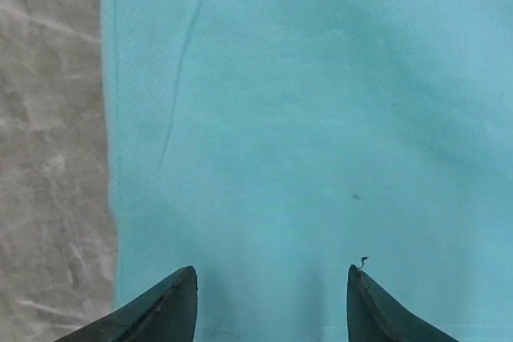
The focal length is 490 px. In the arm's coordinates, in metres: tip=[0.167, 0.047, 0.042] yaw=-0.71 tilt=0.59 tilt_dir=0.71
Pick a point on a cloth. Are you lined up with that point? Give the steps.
Cloth: pixel (439, 100)
Where the gripper would land: (263, 241)
Offset right in the picture ≈ 0.063 m
Offset up in the picture ≈ 0.051 m
Picture right, in the arm's axes = (cos(yaw), sin(yaw)) = (cos(-0.71), sin(-0.71)) = (0.758, -0.652)
Picture up, in the arm's axes = (-sin(yaw), cos(yaw)) = (0.652, 0.758)
Move = offset right · picture right + offset up · picture up = 0.063 · (0.758, -0.652) + 0.051 · (0.652, 0.758) = (0.081, -0.002) m
New position = tip + move = (0.167, 0.047) + (0.081, -0.002) = (0.248, 0.045) m
Length of the move = √(0.081² + (-0.002)²) = 0.081 m
Lined up (within 0.02 m)? 0.081 ≥ 0.02, so no
